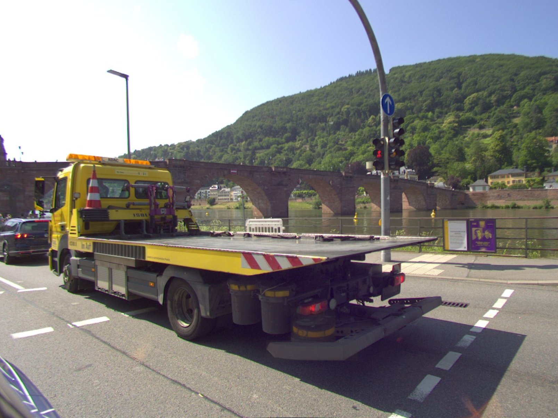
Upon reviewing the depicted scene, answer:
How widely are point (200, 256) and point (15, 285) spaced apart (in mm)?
4032

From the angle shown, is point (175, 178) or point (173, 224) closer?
point (173, 224)

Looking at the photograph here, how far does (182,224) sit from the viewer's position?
7456mm

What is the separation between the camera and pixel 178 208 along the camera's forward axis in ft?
24.5

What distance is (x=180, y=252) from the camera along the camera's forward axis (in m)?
7.45

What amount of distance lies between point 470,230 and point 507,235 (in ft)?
2.90

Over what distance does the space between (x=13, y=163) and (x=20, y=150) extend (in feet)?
8.10

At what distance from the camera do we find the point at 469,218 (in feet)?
31.2

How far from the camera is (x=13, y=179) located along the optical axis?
185ft

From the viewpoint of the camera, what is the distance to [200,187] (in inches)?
314

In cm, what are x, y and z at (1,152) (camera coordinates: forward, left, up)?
(6407, 4917, 985)

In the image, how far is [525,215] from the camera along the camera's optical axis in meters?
8.77

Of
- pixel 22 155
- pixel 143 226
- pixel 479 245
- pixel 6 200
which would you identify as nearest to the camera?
pixel 143 226

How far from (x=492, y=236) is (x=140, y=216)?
8.84 metres

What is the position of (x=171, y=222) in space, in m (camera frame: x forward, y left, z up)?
(7.52, 2.29, -0.27)

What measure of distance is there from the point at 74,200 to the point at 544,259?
10377 millimetres

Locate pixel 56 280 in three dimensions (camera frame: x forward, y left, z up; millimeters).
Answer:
(8287, 5121, -1613)

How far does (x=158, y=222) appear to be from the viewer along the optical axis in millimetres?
7419

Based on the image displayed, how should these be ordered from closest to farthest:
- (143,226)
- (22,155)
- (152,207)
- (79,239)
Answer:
(79,239), (152,207), (143,226), (22,155)

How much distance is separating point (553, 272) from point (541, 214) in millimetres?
2384

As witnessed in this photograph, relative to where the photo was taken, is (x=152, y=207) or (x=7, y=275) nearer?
(x=152, y=207)

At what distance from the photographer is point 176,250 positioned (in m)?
7.37
